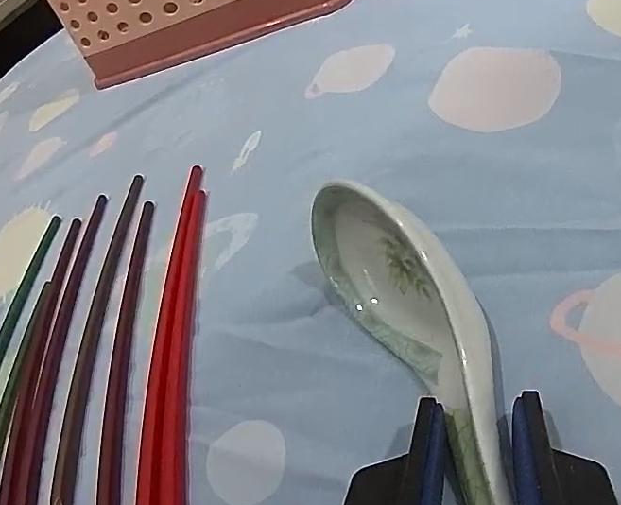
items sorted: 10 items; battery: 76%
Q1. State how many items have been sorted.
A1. 10 items

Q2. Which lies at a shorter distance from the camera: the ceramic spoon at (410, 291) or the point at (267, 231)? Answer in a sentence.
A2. The closer one is the ceramic spoon at (410, 291).

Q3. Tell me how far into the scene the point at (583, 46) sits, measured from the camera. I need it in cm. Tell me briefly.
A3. 18.9 cm.

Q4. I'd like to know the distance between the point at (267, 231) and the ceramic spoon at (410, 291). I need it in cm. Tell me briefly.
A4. About 6.5 cm, straight-line.

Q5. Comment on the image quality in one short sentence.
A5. The image is a little soft, but the main objects are clear.

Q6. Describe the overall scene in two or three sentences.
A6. A gripper with dark jaws is positioned around the handle of a white and green ceramic spoon on a light blue cloth printed with planets and stars. Several chopsticks in red, dark brown and green lie on the left. Part of a pink object with holes in it is visible at the top left.

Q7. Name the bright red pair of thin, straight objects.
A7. Chopsticks

